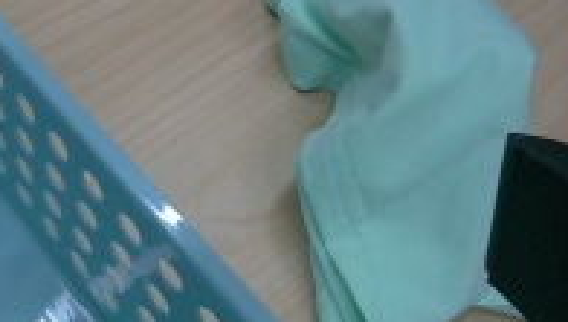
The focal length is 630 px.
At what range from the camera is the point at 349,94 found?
27.0 cm

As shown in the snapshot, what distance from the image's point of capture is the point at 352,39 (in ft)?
0.865

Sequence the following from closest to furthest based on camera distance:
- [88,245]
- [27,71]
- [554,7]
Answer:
[27,71], [88,245], [554,7]

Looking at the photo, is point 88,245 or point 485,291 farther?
point 485,291

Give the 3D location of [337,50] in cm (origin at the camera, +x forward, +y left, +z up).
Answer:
(27.6, -2.2, 4.7)

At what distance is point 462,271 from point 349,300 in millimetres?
40

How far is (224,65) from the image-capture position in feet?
0.936

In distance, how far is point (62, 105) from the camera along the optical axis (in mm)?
151

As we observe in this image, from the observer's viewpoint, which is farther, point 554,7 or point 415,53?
point 554,7

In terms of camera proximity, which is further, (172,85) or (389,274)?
(172,85)

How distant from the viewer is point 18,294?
0.202 metres

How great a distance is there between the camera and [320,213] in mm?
229

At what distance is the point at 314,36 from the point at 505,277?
18.8cm

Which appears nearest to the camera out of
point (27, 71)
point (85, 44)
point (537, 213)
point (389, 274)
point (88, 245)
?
point (537, 213)

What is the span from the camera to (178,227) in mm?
143

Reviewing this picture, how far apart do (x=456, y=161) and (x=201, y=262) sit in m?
0.119

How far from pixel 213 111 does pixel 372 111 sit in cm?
7.2

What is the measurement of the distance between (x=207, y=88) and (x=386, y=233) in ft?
0.324

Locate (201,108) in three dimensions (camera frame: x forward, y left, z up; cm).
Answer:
(26.8, 3.6, 2.2)

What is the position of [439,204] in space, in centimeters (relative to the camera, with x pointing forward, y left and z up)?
(23.1, -5.2, -1.4)

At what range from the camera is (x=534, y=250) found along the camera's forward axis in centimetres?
9.5

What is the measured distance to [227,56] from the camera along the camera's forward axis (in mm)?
289
